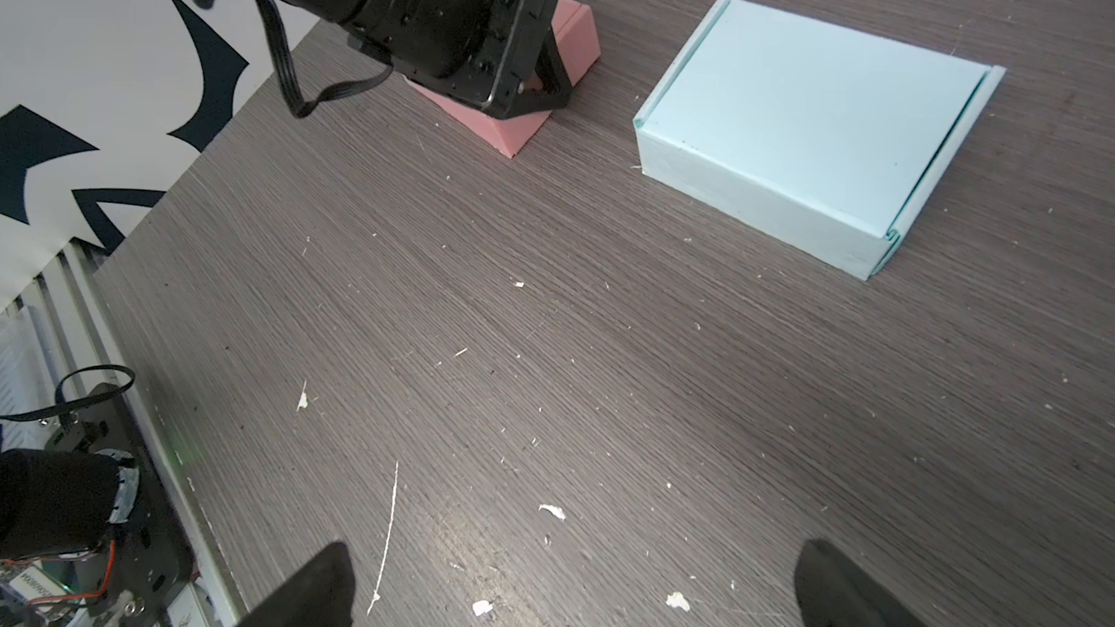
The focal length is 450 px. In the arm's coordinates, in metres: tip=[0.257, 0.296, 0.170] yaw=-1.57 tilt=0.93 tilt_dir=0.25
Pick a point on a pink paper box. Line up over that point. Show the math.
Pink paper box: pixel (510, 133)
Spot straight below the gripper: (671, 537)
Error right in the image: about -0.090 m
Error up in the image: about 0.249 m
Image right, in the arm's axes = (cos(yaw), sin(yaw)) = (cos(-1.57), sin(-1.57)) = (0.001, -1.000)
Image up, in the arm's axes = (-sin(yaw), cos(yaw)) = (1.000, 0.001)
Move = error right * image right + error up * image up = -0.090 * (0.001, -1.000) + 0.249 * (1.000, 0.001) = (0.249, 0.090) m
Goal = tip + move = (0.257, 0.296) + (0.249, 0.090) = (0.506, 0.386) m
Length of the move = sqrt(0.249^2 + 0.090^2) = 0.265 m
Lined up already (within 0.02 m)? 0.265 >= 0.02, so no
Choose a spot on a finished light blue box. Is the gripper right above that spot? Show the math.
Finished light blue box: pixel (803, 121)
Spot straight below the gripper: (671, 537)
Error right in the image: about 0.093 m
Error up in the image: about 0.188 m
Image right, in the arm's axes = (cos(yaw), sin(yaw)) = (cos(-1.57), sin(-1.57)) = (0.001, -1.000)
Image up, in the arm's axes = (-sin(yaw), cos(yaw)) = (1.000, 0.001)
Move = error right * image right + error up * image up = 0.093 * (0.001, -1.000) + 0.188 * (1.000, 0.001) = (0.188, -0.093) m
Goal = tip + move = (0.257, 0.296) + (0.188, -0.093) = (0.445, 0.203) m
Length of the move = sqrt(0.188^2 + (-0.093)^2) = 0.210 m
Lined up (within 0.02 m)? 0.210 >= 0.02, so no
